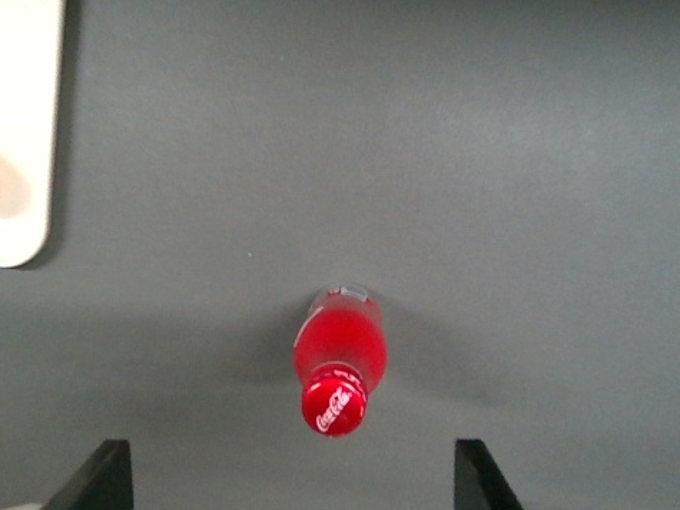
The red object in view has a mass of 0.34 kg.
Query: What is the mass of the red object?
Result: 0.34 kg
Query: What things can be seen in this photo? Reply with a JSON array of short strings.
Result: ["red Coca-Cola bottle", "white object with a rounded corner", "two dark gripper fingers", "grey surface"]
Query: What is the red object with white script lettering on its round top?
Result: a Coca-Cola bottle
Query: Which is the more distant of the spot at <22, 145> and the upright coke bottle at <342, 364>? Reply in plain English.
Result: Farther: the spot at <22, 145>
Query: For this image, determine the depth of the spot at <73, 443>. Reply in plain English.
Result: It's 0.424 meters away.
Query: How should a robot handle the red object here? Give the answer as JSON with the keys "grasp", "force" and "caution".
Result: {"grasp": "close the fingers around its sides", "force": "gentle but firm", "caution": "keep it upright and avoid squeezing hard or knocking it over"}
